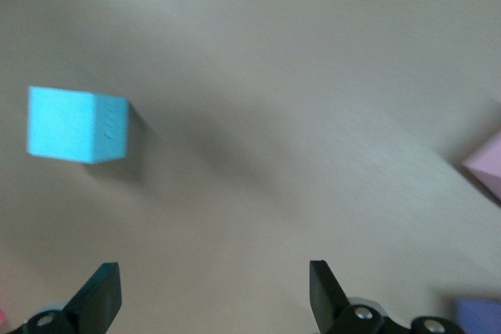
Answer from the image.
> Aligning with the blue block at x=74, y=126. Lateral correction? Vertical correction? In meters, please. No need to be exact.
left 0.12 meters / up 0.07 meters
> To aim at the red-pink block at x=483, y=163, must I shift up or down in what my camera sees?
up
> What's the approach-axis offset to the red-pink block at x=483, y=163 from the fingertips? In meters, please. No need to be exact.
0.11 meters
> how much further forward from the gripper tips to the blue block at x=74, y=126
In meters, please. No need to be exact.
0.11 meters
> Horizontal alignment with the red-pink block at x=483, y=163 requires moving which way, left or right?
right
